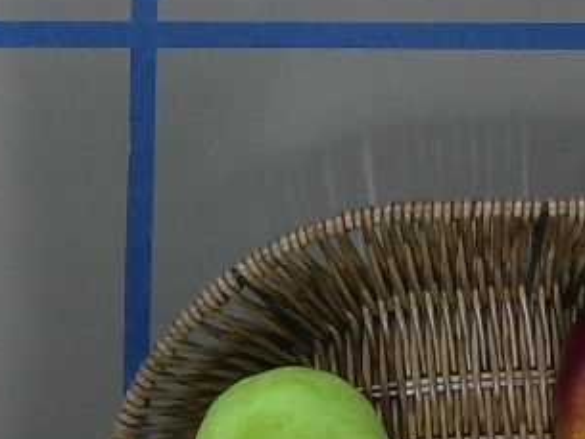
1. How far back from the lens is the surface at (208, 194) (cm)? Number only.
33.7
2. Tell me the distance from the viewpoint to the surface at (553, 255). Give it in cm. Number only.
29.7
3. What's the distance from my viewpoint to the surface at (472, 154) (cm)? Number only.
32.2
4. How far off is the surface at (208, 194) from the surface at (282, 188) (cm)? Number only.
2.8
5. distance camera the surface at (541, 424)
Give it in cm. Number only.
32.0
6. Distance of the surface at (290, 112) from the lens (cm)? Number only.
33.0
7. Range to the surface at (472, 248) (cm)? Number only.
29.6
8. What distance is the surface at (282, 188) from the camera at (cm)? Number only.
33.3
